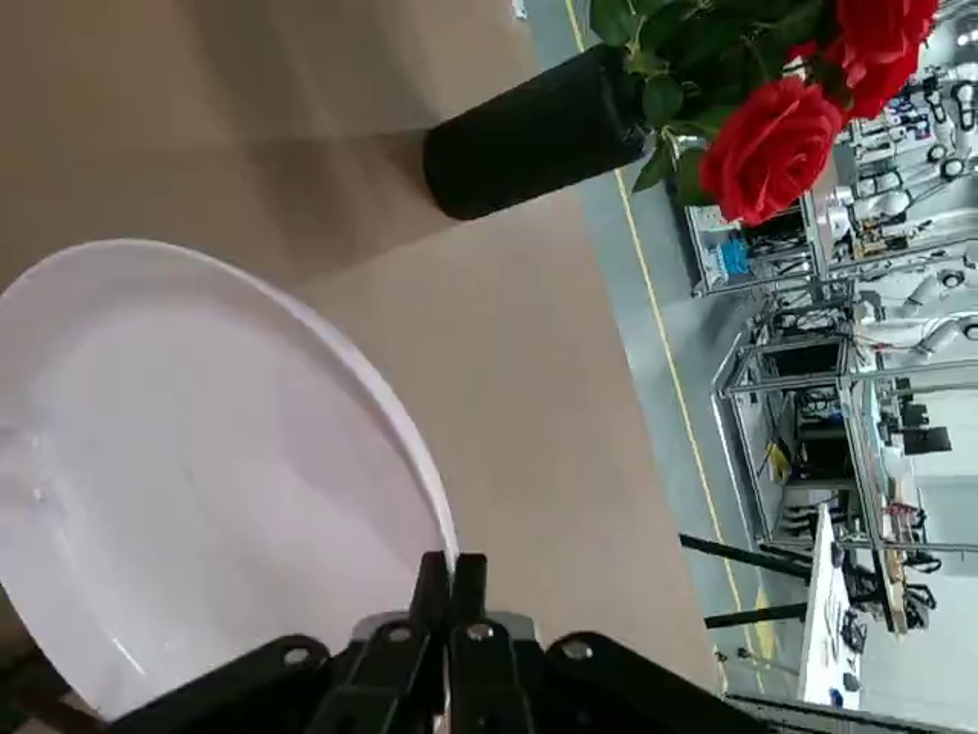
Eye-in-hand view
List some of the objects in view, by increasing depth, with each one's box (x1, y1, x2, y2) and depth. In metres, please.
red rose: [700, 76, 842, 225], 0.392 m
red rose: [787, 40, 818, 61], 0.406 m
red rose: [825, 41, 920, 122], 0.408 m
black vase: [423, 46, 648, 220], 0.459 m
white table: [798, 505, 862, 710], 1.730 m

